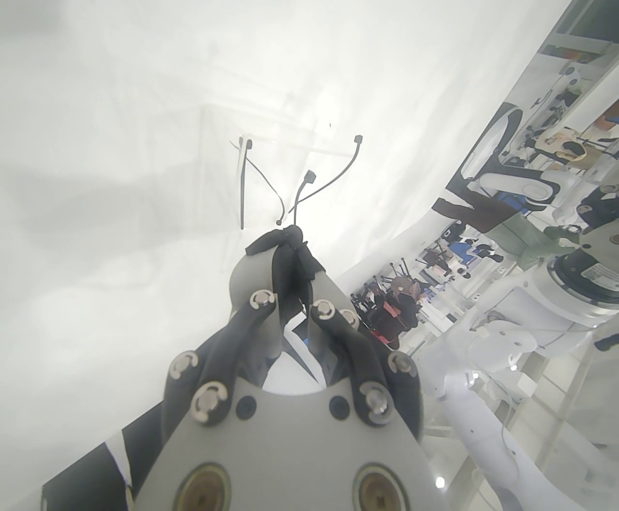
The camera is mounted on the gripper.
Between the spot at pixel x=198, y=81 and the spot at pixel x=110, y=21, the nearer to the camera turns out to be the spot at pixel x=110, y=21.
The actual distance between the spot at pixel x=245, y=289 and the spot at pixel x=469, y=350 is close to 43.6 cm.
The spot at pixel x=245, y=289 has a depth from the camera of 10.6 cm.
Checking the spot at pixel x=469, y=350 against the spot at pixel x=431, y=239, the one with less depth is the spot at pixel x=469, y=350.
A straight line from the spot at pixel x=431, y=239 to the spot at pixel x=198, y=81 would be 585.7 cm long.
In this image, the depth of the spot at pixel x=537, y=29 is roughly 27.6 cm.
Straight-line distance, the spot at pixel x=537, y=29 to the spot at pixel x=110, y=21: 47.0 cm.
